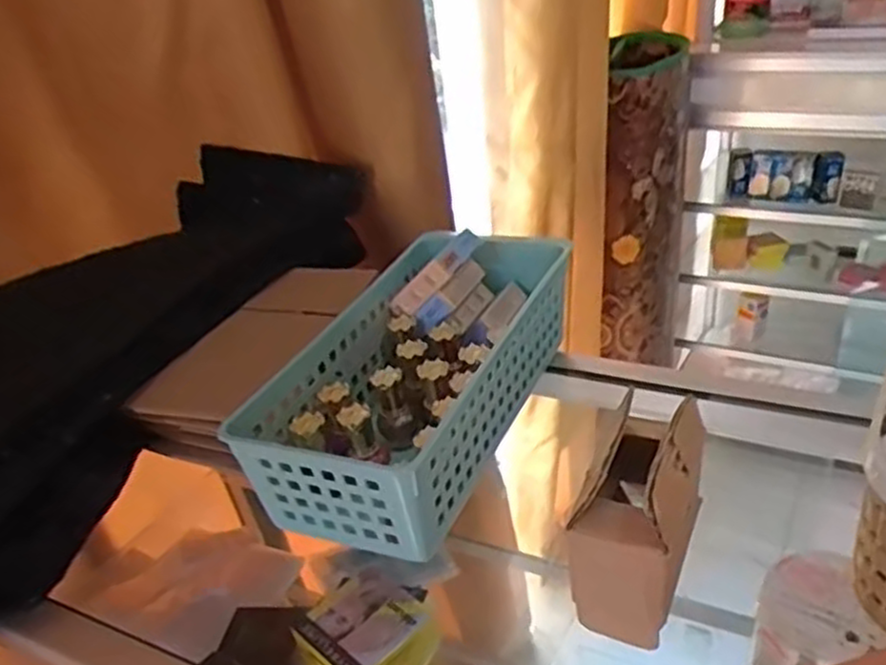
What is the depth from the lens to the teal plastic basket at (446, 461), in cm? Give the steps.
Edges: (275, 526), (569, 250)
True size across the line of sight: about 29.8 cm
Apparent size = sqrt((569 - 275)^2 + (526 - 250)^2) = 403 px
Focal length: about 750 px
Distance = focal length * true size / apparent size = 750 * 29.8 / 403 = 55.5 cm
